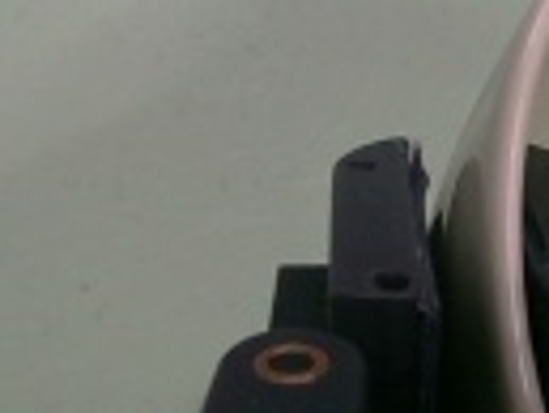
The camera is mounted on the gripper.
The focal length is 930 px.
Input: depth check: the surface at (500, 287) vs the surface at (146, 74), which is farther
Output: The surface at (146, 74).
Input: What depth would a depth sensor at the camera report for the surface at (283, 31), in m?
Output: 0.156 metres.
Input: Give the depth of the surface at (142, 393) relative to the camera. Measure in m.
Output: 0.129 metres.
Input: how far is it the surface at (244, 117) to the surface at (427, 321)
Measure in m.
Output: 0.078 metres.
Input: Is the surface at (427, 321) nearer the camera than the surface at (244, 117) is? Write 1 for yes and 0 for no.
Output: 1
Input: Guess how far the surface at (210, 202) is from the lens. Measure in m.
Output: 0.142 metres.
